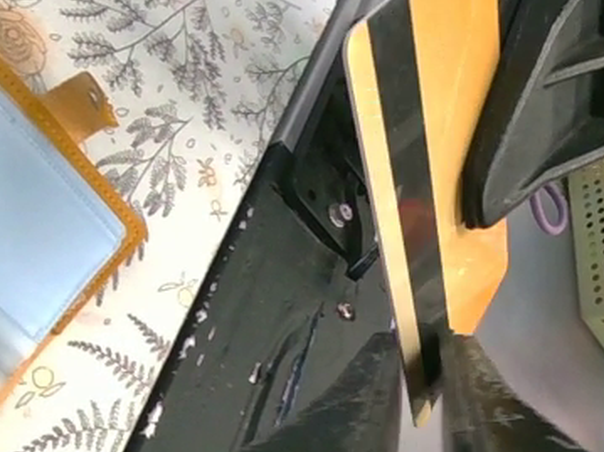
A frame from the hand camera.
Comparing point column 96, row 98 with point column 342, row 152, the object at greater depth is point column 342, row 152.
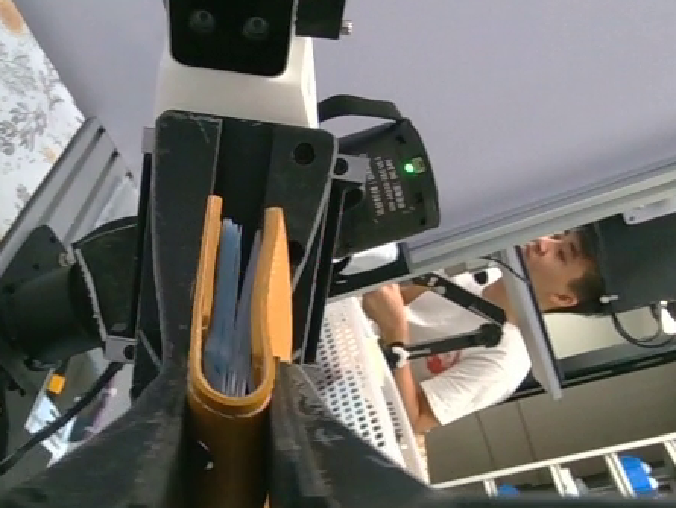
Comparing point column 26, row 102 with point column 544, row 457, the object at greater depth is point column 544, row 457.
